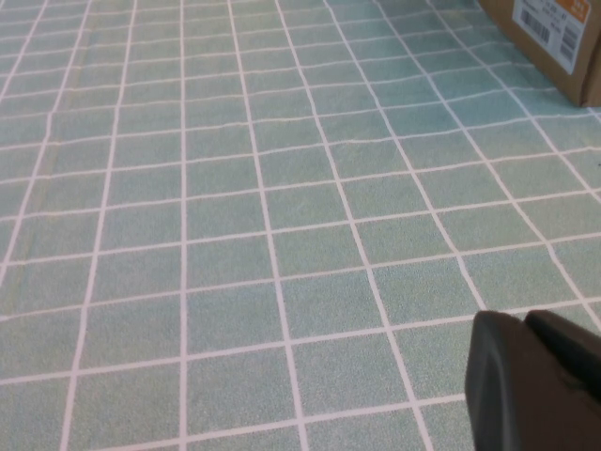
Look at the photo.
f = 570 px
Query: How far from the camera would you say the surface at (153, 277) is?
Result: Looks like 29.6 cm.
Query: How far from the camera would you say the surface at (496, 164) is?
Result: Looks like 35.4 cm.
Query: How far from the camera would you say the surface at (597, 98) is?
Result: Looks like 39.0 cm.
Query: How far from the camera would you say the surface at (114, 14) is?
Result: Looks like 57.1 cm.
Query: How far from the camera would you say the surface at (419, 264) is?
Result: Looks like 29.5 cm.
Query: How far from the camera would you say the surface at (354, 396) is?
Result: Looks like 23.9 cm.
